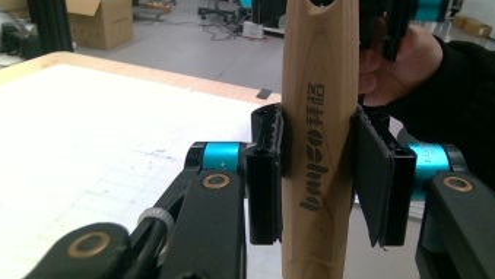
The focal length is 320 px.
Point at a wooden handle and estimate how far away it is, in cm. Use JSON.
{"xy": [321, 51], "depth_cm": 8.1}
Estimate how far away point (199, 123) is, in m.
0.466
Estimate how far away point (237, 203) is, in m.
0.062
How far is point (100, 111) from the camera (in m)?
0.453
